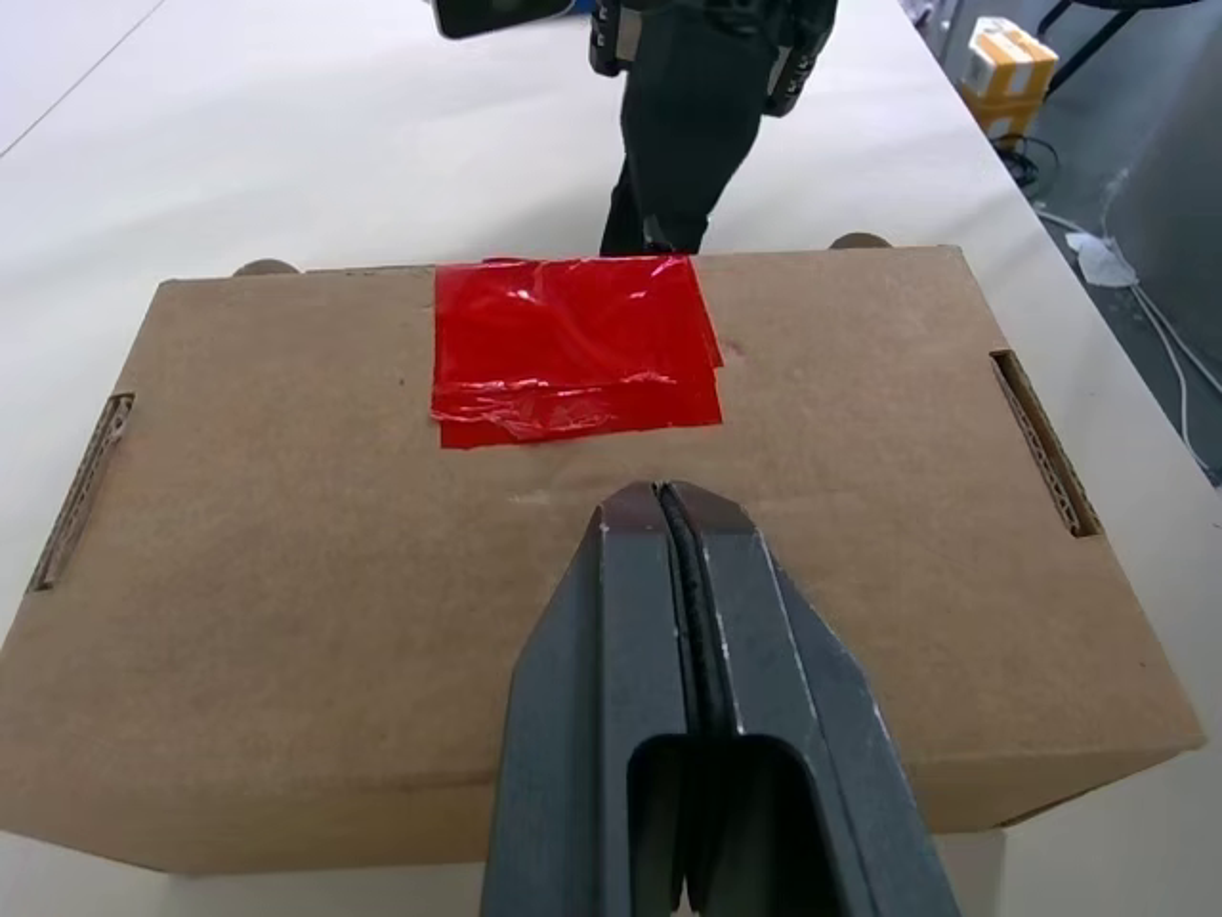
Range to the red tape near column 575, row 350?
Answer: Somewhere near 12.3 cm.
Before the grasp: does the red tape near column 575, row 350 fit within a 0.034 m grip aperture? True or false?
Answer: False
